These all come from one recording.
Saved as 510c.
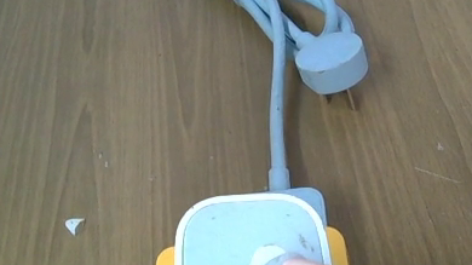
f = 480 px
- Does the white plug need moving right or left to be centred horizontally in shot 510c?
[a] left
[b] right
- [a] left
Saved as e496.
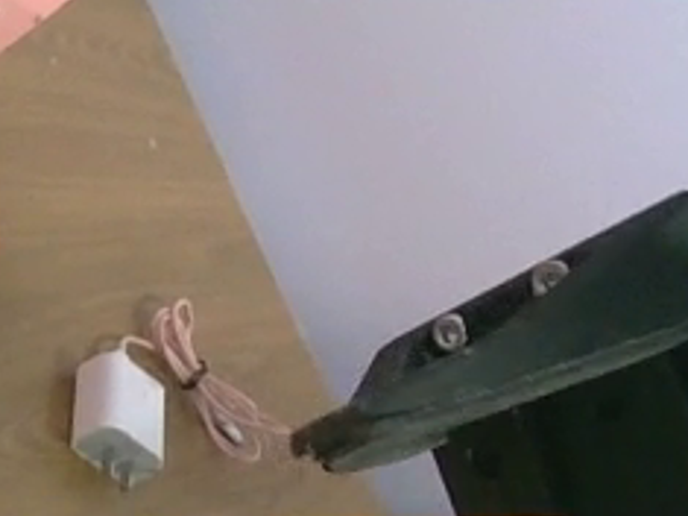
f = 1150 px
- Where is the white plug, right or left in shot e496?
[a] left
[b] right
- [a] left
